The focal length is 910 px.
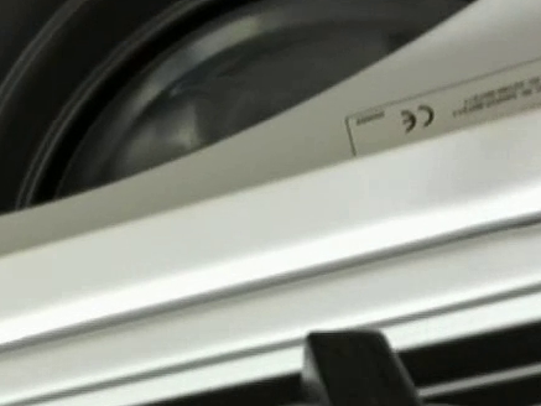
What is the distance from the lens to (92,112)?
1.030 m

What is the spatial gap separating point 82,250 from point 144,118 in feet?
2.701

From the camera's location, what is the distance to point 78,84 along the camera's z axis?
102.1 centimetres

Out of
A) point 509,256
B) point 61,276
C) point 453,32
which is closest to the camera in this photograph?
point 509,256

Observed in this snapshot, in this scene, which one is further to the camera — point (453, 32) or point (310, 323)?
point (453, 32)

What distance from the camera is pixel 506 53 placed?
0.250m

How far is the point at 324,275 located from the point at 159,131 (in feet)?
2.750

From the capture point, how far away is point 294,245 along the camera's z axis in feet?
0.708

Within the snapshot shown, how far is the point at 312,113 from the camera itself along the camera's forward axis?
256 mm

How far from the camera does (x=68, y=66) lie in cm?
100.2

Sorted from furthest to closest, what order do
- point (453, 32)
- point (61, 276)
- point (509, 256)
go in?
point (453, 32) → point (61, 276) → point (509, 256)

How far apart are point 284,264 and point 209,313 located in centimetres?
2.1

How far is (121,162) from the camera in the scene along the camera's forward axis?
1.015 meters

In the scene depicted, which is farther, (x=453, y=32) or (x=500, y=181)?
(x=453, y=32)

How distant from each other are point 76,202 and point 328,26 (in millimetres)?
803

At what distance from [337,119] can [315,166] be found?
0.62 inches

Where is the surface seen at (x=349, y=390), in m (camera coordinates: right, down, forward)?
(0.012, 0.030, 0.143)

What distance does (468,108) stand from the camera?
24.5 cm

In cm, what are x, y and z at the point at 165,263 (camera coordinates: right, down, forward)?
(-2.6, 1.5, 22.2)

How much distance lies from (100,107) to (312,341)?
0.904 metres

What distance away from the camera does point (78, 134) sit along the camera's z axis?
1.023 m

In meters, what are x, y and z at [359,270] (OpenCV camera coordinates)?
(0.020, 0.016, 0.212)

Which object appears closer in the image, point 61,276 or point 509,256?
point 509,256
